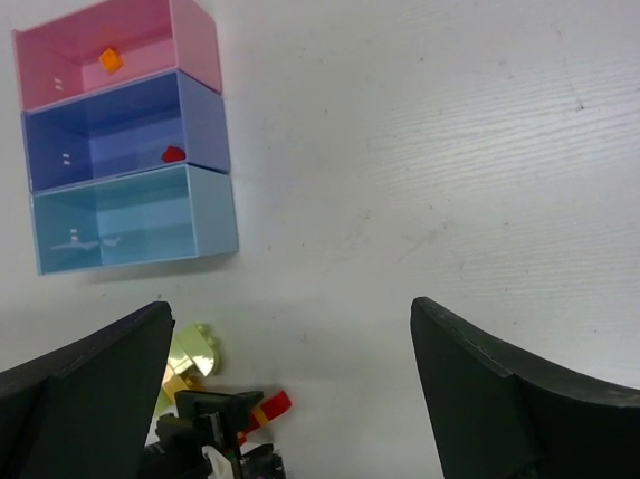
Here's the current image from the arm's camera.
**Question:** Which side of the gripper, right or left, faces toward the small orange brick at 111,60 in the camera image?
**Answer:** left

**Question:** If the small orange brick at 111,60 were knocked straight sideways toward the closer of the photo's left and right edges, which edge would it head for, right or left?
**Answer:** left

**Question:** Suppose the image is cut in two down the middle and only the right piece is saved. Is the pink bin at 155,27 in the saved piece?
**Answer:** no

